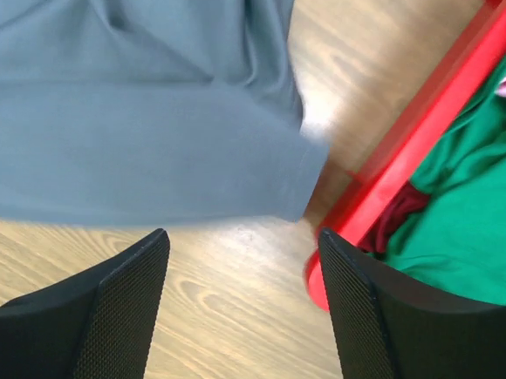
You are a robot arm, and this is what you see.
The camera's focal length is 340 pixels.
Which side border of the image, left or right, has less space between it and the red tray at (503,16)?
right

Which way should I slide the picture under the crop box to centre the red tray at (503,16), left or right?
left

